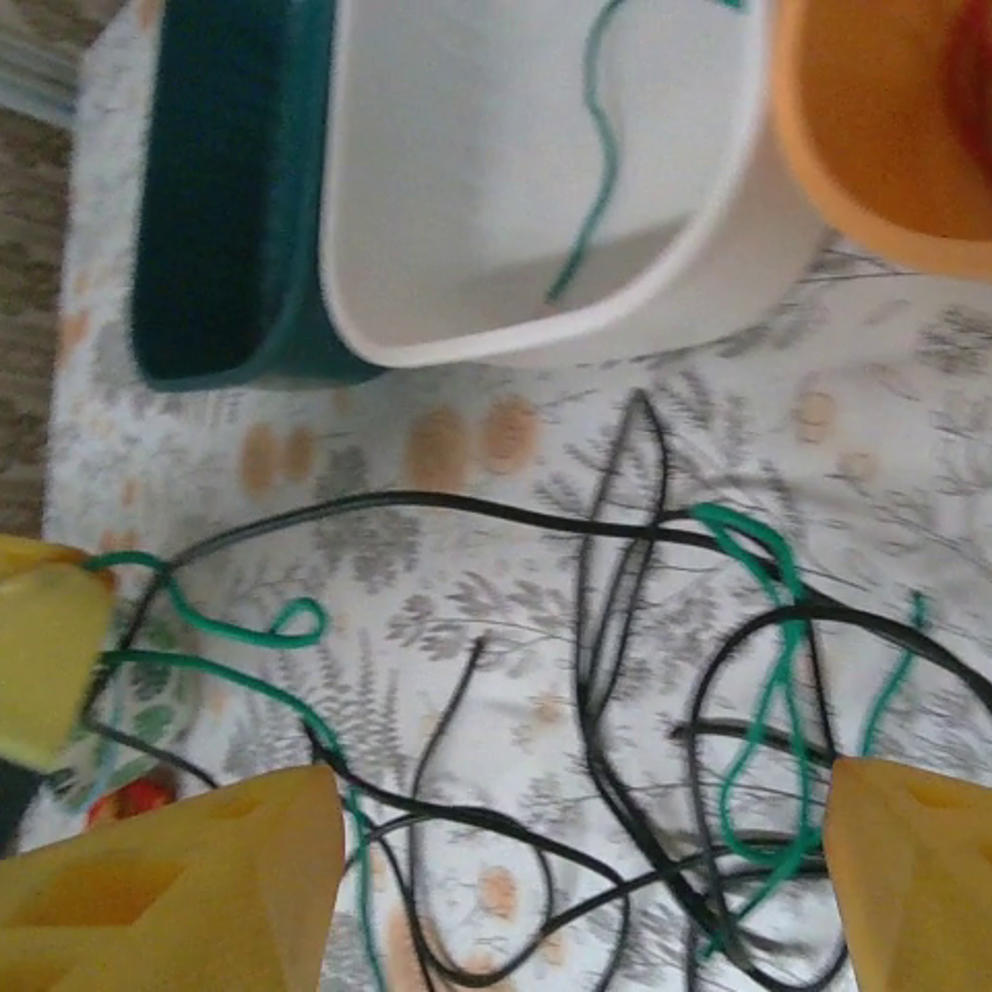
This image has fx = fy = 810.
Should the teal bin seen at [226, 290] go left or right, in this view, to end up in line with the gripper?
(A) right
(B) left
A
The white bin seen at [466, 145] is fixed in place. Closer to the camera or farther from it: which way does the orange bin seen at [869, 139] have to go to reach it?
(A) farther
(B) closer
A
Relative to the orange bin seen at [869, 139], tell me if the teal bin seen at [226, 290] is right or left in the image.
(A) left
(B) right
A
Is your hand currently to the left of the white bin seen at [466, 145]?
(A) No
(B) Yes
A
